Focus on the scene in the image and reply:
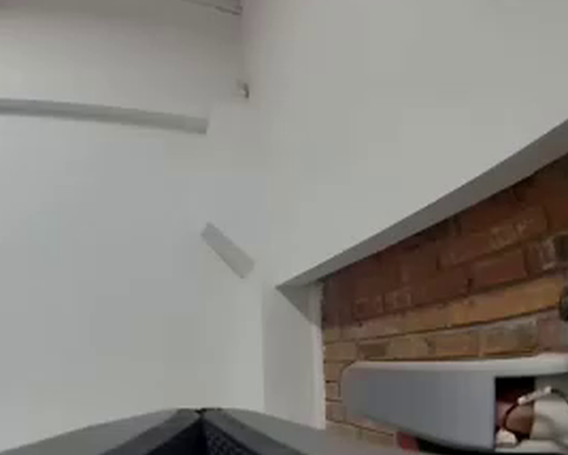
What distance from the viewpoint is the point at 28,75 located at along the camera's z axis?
111.8 cm

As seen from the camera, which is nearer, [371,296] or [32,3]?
[371,296]

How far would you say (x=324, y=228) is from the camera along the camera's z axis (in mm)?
883

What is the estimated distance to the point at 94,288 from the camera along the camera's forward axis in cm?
98.0

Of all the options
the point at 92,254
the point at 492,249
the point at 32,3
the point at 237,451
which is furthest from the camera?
the point at 32,3

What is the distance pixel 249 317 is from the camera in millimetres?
1114

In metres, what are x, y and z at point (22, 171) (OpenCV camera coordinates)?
(-1.039, -0.248, 1.011)

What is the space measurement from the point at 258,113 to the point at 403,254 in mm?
921

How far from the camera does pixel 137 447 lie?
69 mm

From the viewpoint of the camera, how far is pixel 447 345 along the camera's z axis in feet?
2.18

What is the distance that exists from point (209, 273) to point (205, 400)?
0.47 metres

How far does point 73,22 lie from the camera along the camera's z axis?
134.9 cm

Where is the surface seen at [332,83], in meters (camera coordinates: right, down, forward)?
(0.151, -0.410, 0.907)

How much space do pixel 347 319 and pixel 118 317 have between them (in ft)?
2.51

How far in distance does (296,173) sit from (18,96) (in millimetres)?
1265

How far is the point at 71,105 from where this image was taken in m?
1.16

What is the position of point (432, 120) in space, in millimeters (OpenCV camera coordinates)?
(282, -198, 589)

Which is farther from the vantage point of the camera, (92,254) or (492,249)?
(92,254)

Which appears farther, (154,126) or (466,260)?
(154,126)

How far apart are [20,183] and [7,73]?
0.63 meters

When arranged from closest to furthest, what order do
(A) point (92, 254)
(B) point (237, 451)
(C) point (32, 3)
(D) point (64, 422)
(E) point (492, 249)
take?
1. (B) point (237, 451)
2. (E) point (492, 249)
3. (D) point (64, 422)
4. (A) point (92, 254)
5. (C) point (32, 3)

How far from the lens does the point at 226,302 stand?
1175mm

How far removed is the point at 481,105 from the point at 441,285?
0.39 metres
